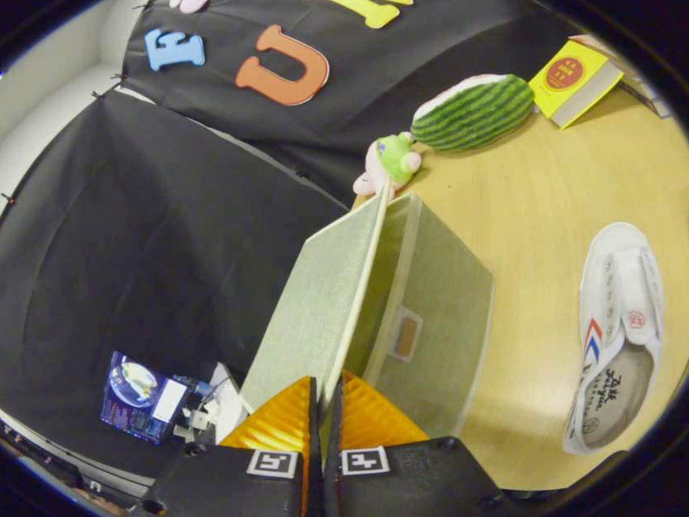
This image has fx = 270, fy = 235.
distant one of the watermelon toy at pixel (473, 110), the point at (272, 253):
the point at (272, 253)
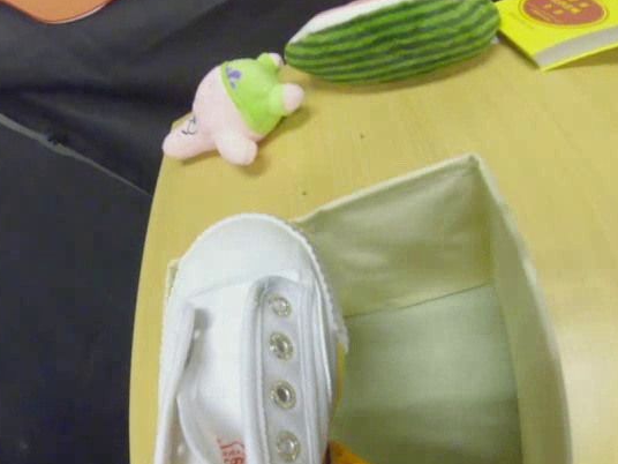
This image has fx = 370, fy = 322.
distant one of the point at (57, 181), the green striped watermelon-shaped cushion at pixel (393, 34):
the point at (57, 181)
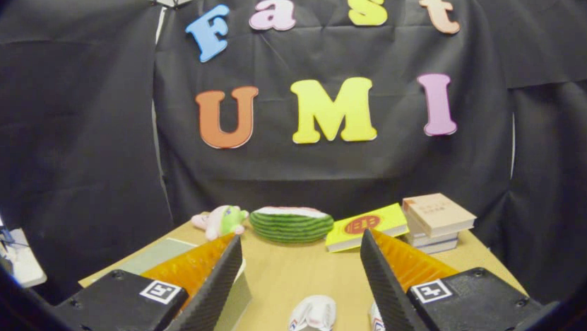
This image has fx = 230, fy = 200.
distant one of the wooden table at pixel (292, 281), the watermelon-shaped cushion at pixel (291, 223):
the watermelon-shaped cushion
